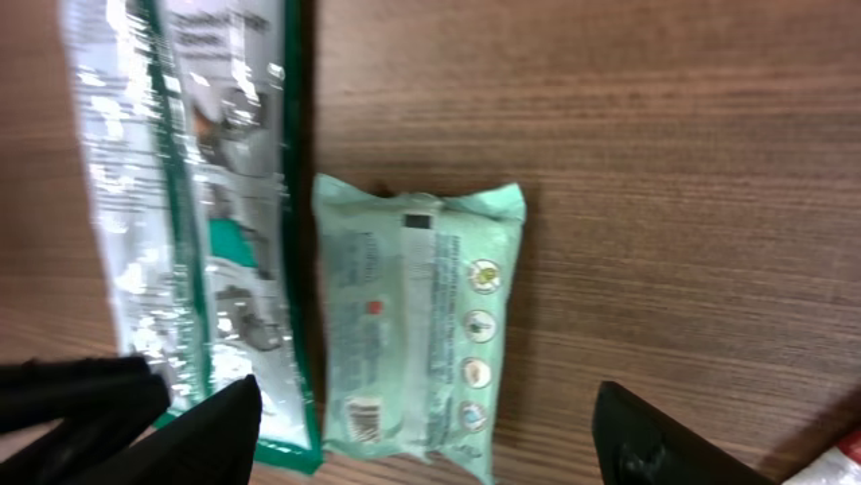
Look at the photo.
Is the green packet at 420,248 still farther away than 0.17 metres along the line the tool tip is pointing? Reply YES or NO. NO
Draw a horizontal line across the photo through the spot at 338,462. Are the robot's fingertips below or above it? above
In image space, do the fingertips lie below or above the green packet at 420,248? below
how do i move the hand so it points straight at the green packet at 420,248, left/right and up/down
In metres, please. left: 0.002 metres and up: 0.003 metres
